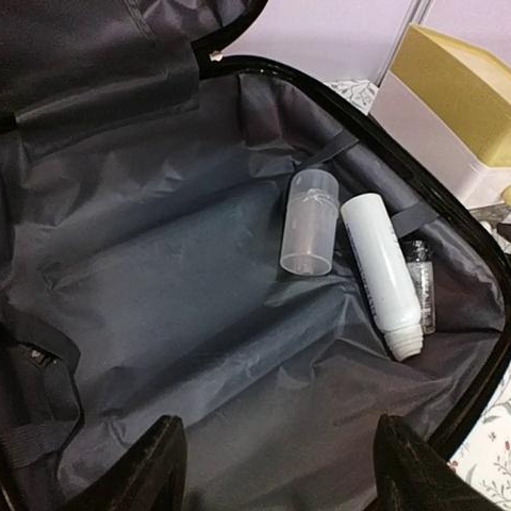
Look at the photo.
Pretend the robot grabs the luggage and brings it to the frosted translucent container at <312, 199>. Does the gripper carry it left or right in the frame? right
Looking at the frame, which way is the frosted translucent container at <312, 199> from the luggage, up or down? up
